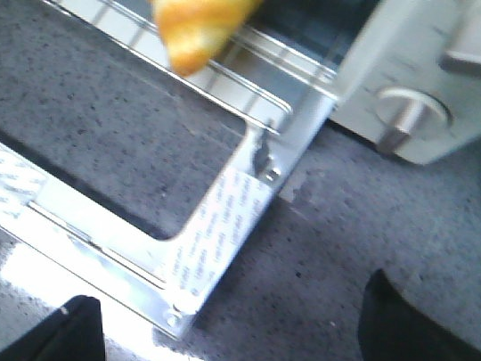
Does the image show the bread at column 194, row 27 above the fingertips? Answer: Yes.
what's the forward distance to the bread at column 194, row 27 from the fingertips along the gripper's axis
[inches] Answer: Around 4.4 in to go.
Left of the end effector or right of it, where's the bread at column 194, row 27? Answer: Should be left.
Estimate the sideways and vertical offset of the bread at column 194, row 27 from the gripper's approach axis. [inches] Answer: The gripper should go 0.6 in left and 3.0 in up.
